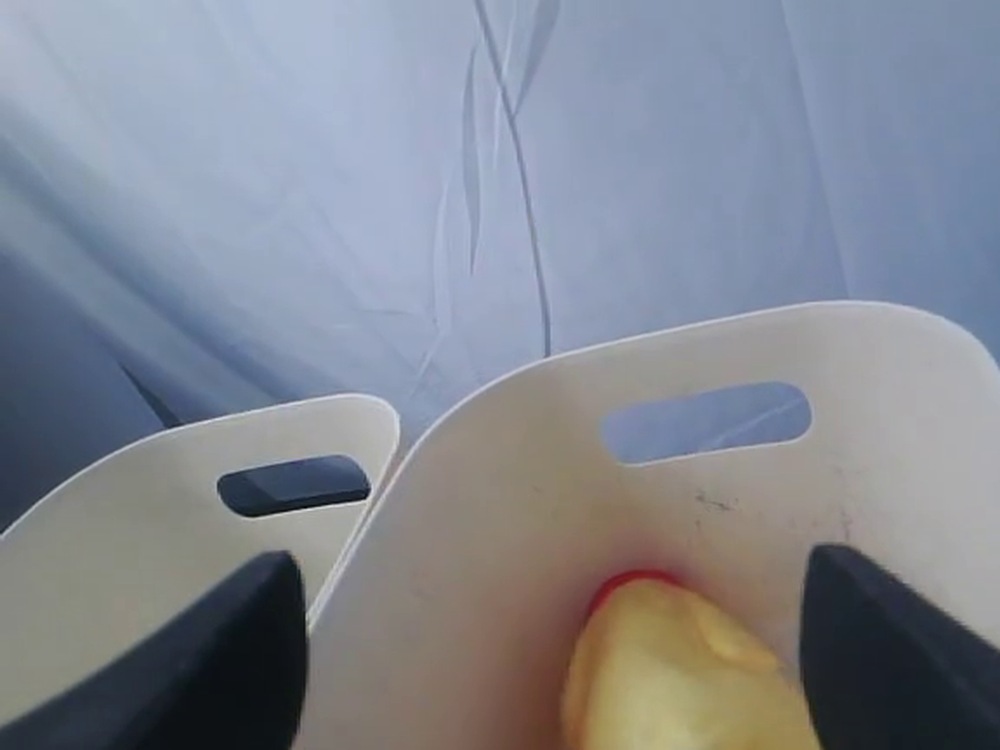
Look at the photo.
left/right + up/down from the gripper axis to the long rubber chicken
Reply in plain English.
Move 3.9 centimetres right and 10.3 centimetres down to align with the long rubber chicken.
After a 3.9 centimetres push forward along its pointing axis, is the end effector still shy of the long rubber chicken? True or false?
True
